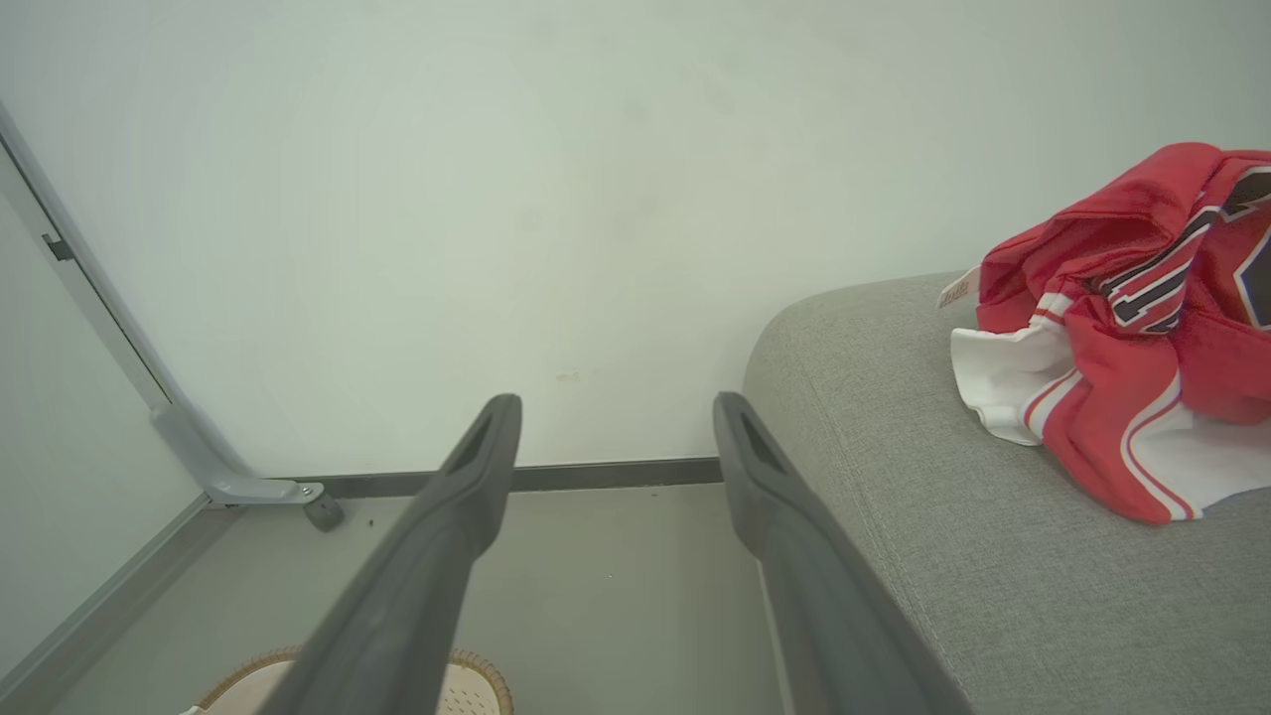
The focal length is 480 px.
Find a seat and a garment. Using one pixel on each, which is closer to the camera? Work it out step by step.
Seat: pixel (893, 478), depth ~ 27.7 cm
Garment: pixel (1122, 329), depth ~ 21.4 cm
Compare the depths: 21.4 < 27.7
Closer to the camera: garment
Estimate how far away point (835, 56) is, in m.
0.44
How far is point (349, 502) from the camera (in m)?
0.82
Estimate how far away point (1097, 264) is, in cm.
21.9
